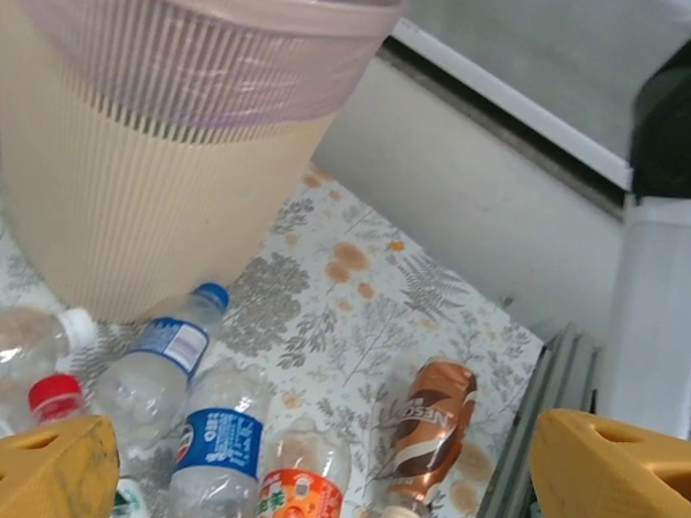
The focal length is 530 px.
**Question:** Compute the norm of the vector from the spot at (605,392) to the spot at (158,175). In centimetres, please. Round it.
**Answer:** Roughly 35 cm in a straight line.

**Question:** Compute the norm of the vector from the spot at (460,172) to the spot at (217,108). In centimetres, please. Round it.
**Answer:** Roughly 57 cm in a straight line.

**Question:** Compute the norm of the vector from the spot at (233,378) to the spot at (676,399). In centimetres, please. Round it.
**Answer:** Roughly 30 cm in a straight line.

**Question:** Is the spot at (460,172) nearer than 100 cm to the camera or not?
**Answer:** Yes.

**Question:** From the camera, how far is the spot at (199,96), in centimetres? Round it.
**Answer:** Approximately 30 cm.

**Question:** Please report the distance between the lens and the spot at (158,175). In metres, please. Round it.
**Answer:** It's 0.35 m away.

